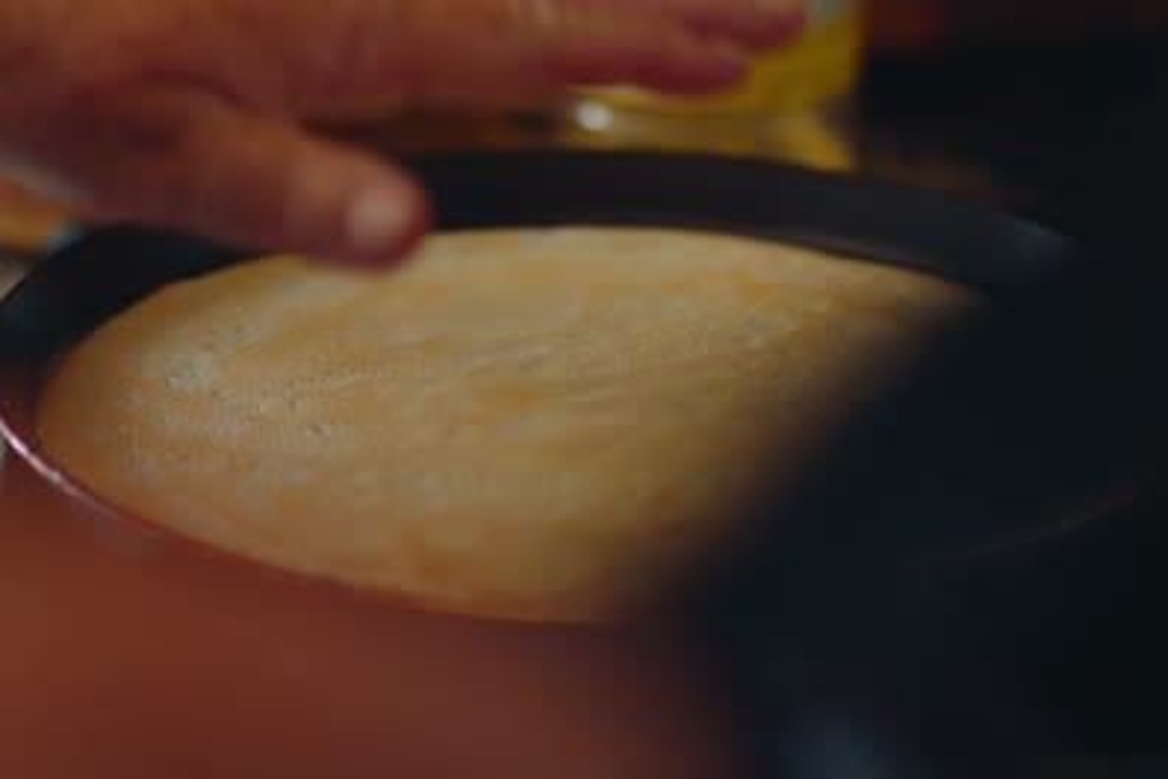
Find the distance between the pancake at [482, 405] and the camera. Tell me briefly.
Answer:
Roughly 0.70 m.
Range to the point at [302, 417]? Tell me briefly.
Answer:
Somewhere near 0.69 m.
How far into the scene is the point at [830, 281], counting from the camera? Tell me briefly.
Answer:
0.79 m, roughly.
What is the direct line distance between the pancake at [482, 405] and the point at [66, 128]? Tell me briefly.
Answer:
Roughly 0.13 m.
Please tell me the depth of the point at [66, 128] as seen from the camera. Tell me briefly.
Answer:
0.61 m.
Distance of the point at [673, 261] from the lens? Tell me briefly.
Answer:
It's about 0.79 m away.
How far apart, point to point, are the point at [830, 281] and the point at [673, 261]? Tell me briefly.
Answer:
approx 0.04 m
